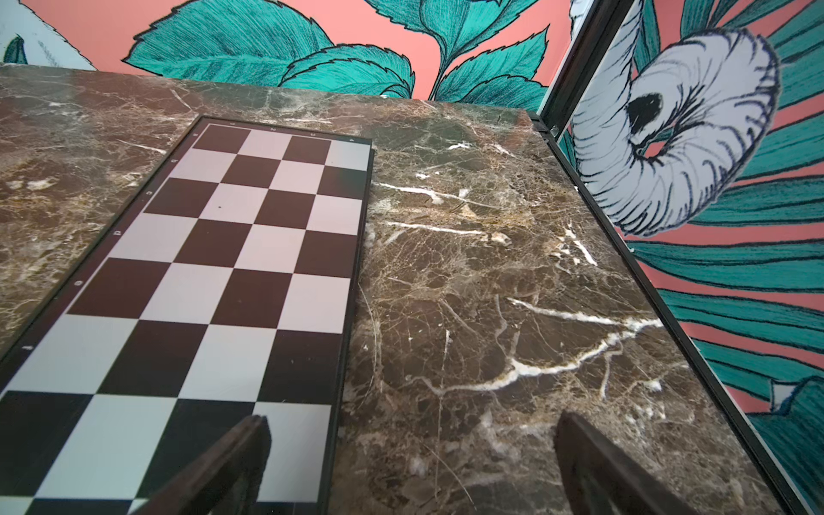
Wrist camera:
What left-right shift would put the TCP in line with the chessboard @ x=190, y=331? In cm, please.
Just about 10.4 cm left.

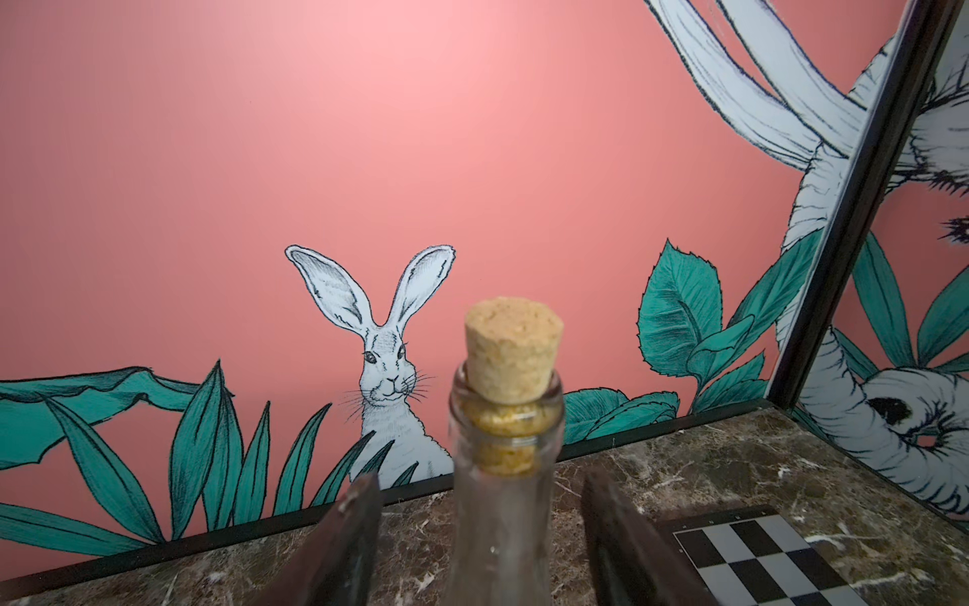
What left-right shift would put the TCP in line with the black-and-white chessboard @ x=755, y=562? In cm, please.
Just about 26.5 cm right.

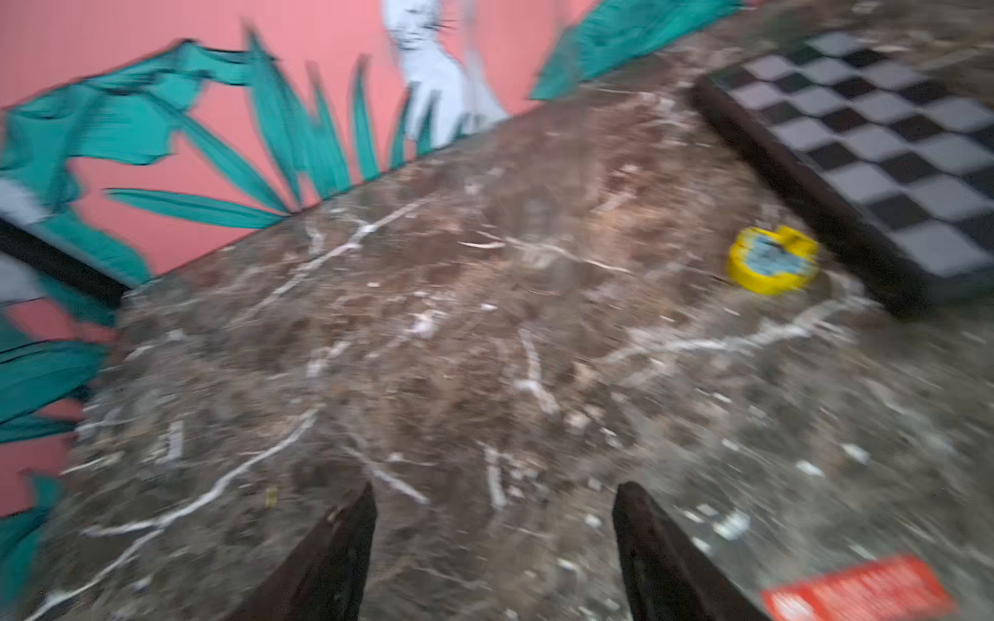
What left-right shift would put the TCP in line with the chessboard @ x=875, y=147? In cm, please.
Just about 30.8 cm right.

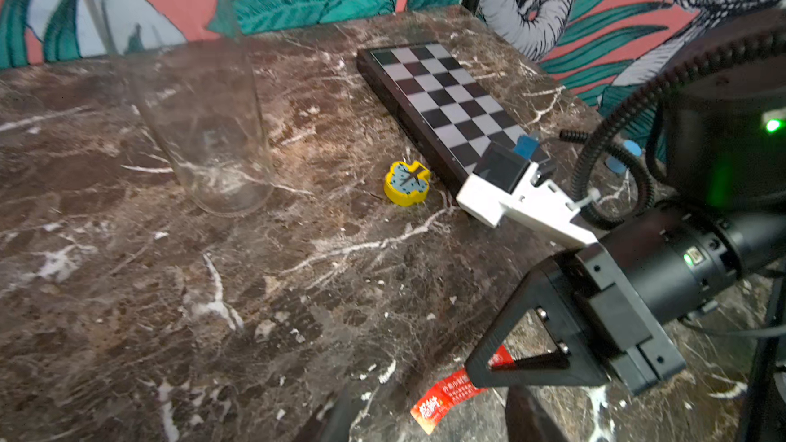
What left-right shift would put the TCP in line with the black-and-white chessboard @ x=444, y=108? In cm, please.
Just about 2.8 cm right.

